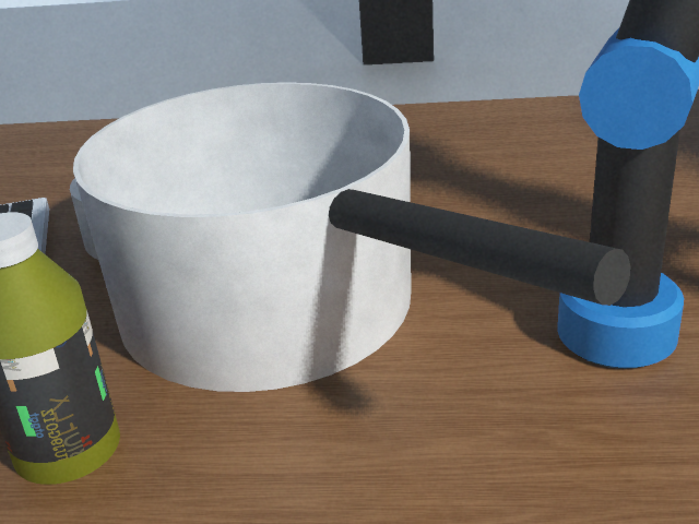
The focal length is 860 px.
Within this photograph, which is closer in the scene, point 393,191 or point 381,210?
point 381,210

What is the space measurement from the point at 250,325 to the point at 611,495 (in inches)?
7.94

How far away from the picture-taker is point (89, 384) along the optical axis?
427 mm

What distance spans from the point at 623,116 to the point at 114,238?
0.888 feet

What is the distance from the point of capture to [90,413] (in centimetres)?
43.2

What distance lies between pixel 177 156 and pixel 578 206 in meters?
0.301

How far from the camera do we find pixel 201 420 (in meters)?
0.473

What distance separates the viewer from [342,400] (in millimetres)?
479

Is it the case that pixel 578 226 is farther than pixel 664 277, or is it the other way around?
pixel 578 226

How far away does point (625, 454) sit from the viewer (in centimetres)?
42.9

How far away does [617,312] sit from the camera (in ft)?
1.551

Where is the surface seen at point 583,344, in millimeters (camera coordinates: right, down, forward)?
(132, 47, 486)

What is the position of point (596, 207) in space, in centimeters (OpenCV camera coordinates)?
(13.3, -2.9, 46.3)

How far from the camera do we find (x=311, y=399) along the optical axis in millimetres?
482

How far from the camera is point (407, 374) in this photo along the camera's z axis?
0.495 meters

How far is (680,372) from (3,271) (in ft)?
1.174
